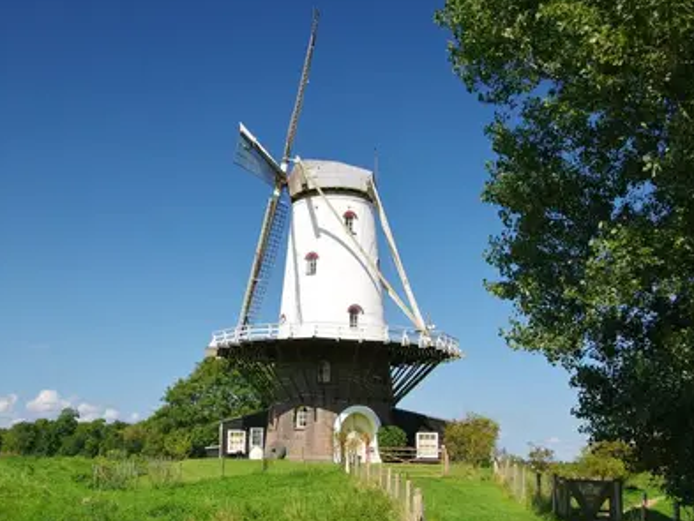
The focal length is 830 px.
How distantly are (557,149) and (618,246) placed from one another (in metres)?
5.14

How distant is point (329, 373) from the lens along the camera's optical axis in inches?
1542

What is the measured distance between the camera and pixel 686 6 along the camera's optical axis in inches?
447

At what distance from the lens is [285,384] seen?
39.4 metres

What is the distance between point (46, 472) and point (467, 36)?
19.3 metres

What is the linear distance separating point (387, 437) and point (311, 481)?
12.8 m

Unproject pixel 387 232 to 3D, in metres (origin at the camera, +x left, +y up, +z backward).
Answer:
(-2.00, 1.40, -41.90)

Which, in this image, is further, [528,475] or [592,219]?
[528,475]

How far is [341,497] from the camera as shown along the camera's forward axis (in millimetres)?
19215

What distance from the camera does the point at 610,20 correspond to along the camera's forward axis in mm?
12878

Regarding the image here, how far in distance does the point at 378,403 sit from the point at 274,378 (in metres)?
5.14

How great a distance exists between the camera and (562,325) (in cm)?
1820

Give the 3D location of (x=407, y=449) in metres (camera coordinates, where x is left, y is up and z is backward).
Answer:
(-2.58, -8.20, -35.94)

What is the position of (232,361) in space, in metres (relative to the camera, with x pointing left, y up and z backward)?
(5.82, -5.11, -41.54)

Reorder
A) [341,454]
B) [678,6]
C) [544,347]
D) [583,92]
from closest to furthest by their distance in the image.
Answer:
[678,6]
[583,92]
[544,347]
[341,454]

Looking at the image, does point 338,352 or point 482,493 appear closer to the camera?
point 482,493

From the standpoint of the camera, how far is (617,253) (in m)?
14.3

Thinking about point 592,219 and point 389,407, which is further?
point 389,407

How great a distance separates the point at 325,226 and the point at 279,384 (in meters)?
7.99

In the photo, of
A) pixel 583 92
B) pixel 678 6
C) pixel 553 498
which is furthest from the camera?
pixel 553 498

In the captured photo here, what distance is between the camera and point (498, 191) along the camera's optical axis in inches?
763

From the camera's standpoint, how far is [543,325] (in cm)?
1863

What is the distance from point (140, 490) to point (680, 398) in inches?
619
